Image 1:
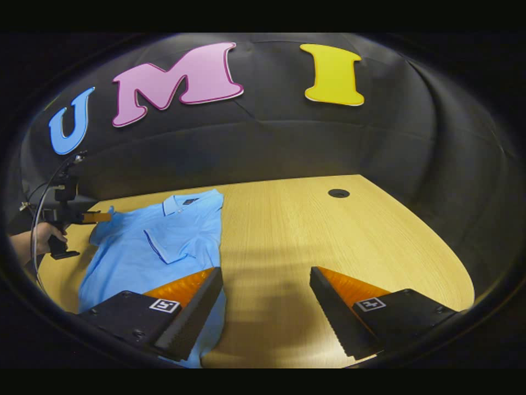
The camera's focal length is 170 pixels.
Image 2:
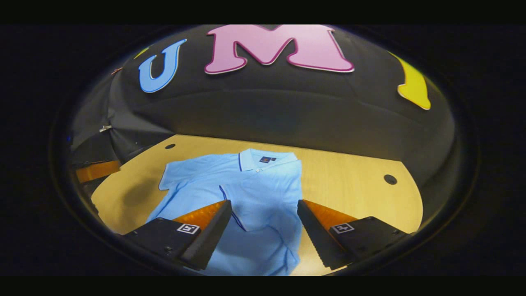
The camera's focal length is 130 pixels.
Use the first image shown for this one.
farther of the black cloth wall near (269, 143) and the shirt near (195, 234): the black cloth wall
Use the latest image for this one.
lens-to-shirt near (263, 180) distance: 30.6 cm
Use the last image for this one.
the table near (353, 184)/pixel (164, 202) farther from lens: the table near (353, 184)
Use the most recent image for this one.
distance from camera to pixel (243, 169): 34.2 cm
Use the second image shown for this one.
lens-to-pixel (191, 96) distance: 31.8 cm
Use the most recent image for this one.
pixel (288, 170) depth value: 33.1 cm
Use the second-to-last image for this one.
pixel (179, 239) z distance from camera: 29.1 cm
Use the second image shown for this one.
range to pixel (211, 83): 26.8 cm
